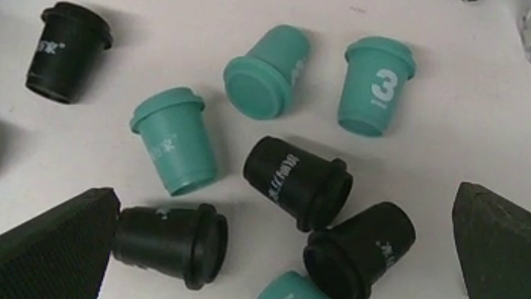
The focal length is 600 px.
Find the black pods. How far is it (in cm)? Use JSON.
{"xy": [296, 176], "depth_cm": 26.0}
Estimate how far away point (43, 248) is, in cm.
10.8
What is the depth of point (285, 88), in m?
0.280
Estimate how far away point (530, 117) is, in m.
0.313
